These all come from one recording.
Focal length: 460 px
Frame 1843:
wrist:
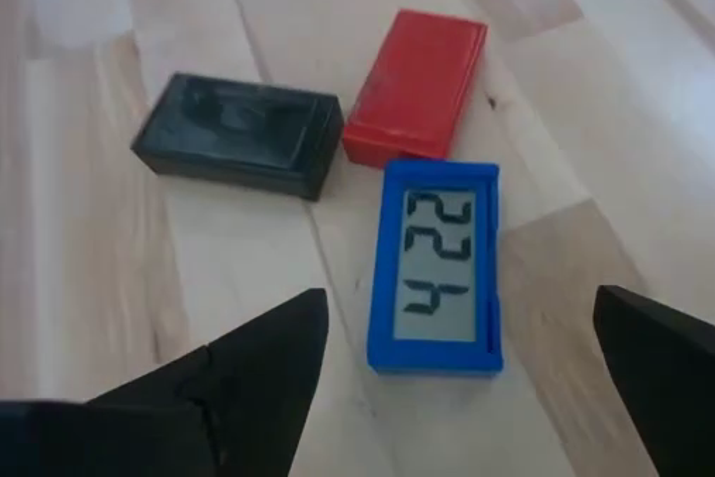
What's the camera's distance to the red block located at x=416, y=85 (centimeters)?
15.8 centimeters
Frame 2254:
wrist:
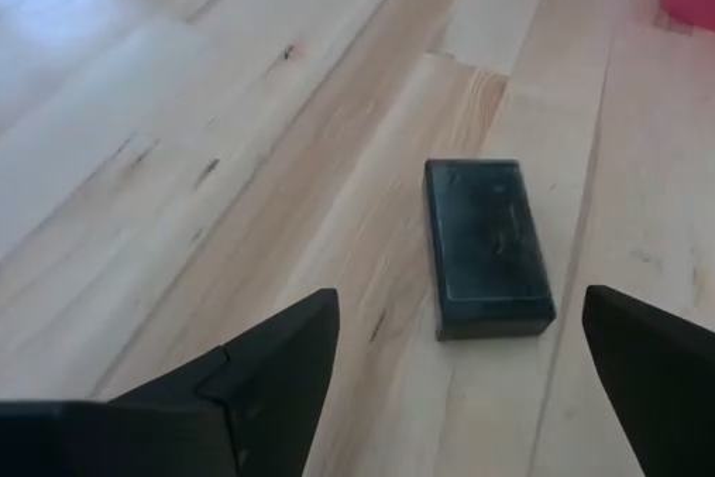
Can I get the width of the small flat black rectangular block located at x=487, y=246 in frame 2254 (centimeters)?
3.4 centimeters
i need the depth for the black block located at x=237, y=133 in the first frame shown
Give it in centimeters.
15.0 centimeters
